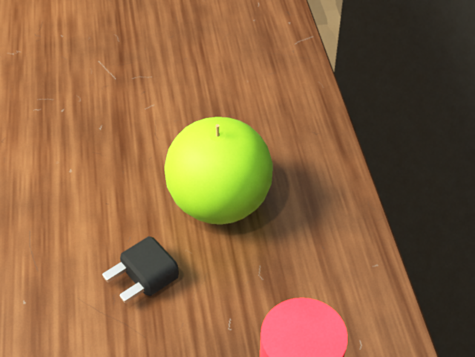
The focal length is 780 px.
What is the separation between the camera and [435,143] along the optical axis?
1.31 metres

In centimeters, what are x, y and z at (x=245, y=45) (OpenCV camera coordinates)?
(0.7, -12.4, 73.0)

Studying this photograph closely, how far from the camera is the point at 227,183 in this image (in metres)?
0.54

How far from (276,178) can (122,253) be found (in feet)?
0.47

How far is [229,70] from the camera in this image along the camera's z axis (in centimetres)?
70.8

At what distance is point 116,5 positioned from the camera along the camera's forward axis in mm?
771

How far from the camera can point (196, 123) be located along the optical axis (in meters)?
0.57

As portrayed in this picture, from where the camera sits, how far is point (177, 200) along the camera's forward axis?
0.56m

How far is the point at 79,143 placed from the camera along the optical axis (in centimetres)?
64.8

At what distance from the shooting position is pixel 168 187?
56.9 cm

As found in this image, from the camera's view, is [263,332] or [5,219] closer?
[263,332]

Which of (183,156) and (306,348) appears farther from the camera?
(183,156)

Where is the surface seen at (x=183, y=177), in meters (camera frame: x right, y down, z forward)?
(-0.038, -0.001, 0.548)

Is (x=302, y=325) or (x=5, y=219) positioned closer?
(x=302, y=325)

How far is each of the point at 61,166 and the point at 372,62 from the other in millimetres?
1089

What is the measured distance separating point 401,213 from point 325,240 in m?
1.00

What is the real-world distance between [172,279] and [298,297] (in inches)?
3.55
